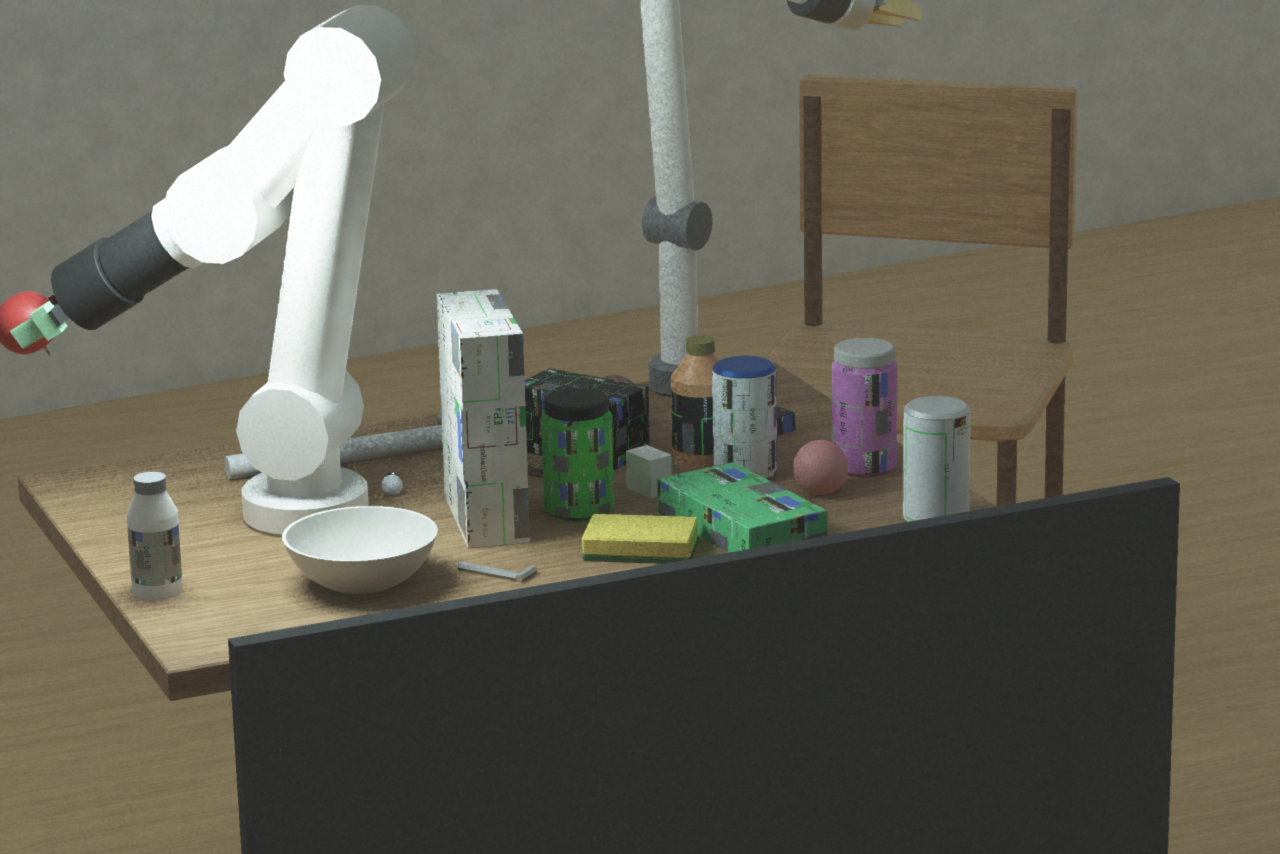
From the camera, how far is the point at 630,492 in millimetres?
3567

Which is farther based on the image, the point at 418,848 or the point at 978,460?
the point at 978,460

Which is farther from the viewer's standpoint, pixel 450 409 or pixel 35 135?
pixel 35 135

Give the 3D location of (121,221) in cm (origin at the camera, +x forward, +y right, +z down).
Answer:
(643.3, -96.6, -38.3)

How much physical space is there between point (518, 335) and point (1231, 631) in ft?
7.42

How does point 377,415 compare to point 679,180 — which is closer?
point 679,180

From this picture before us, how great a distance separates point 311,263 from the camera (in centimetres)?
338.5

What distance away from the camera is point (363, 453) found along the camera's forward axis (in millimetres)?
3664

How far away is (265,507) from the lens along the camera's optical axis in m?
3.46

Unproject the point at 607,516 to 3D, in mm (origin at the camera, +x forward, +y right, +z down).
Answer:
(3429, -32, 89)

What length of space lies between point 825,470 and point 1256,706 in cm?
174.0

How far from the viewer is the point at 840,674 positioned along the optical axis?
309.8 centimetres

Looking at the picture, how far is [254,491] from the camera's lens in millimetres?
3489

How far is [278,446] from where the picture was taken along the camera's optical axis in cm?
344.1

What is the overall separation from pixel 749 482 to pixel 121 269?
2.176ft

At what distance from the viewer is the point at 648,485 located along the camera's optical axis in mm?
3547

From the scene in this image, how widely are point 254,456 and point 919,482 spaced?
0.66 metres
